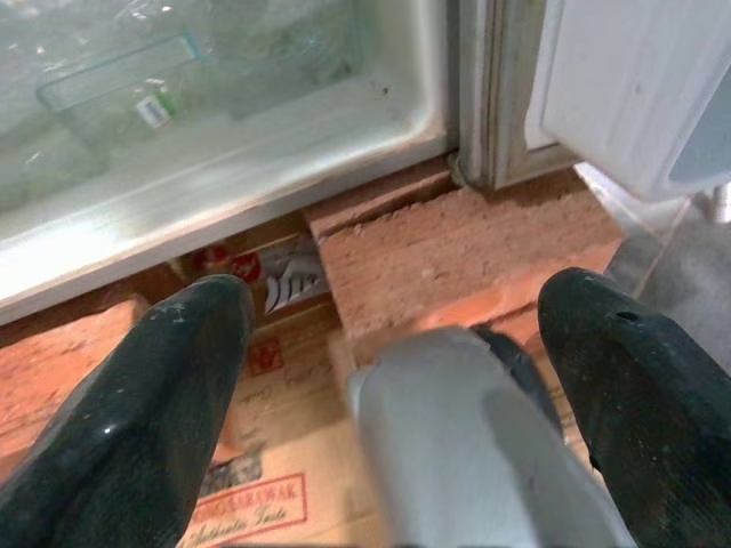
The point at (153, 119): less than 17 centimeters from camera?
No
The point at (625, 475): less than 11 centimeters from camera?
Yes
The point at (87, 176): less than 15 centimeters from camera?
No
The point at (329, 53): less than 47 centimeters from camera?
Yes
The point at (77, 65): less than 66 centimeters from camera?
Yes
The point at (669, 71): less than 30 centimeters from camera?
Yes
